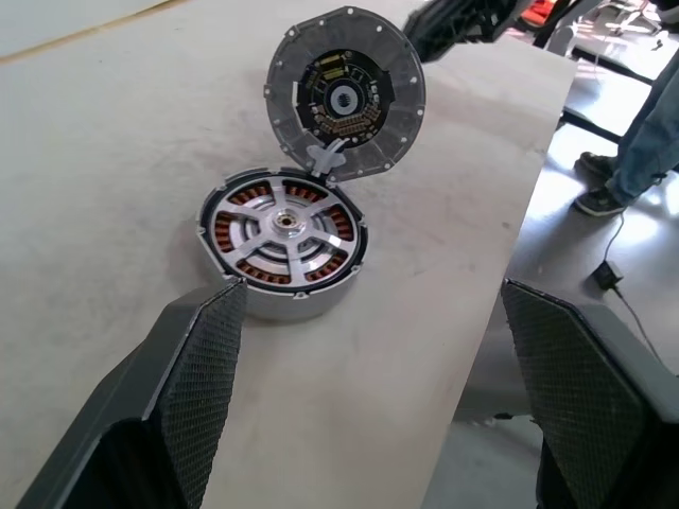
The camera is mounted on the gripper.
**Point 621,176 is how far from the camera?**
147.6 centimetres

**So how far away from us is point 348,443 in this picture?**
18.7 centimetres

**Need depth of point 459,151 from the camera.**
35.4 centimetres

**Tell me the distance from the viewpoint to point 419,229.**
28.3 centimetres

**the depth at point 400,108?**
21.9 centimetres

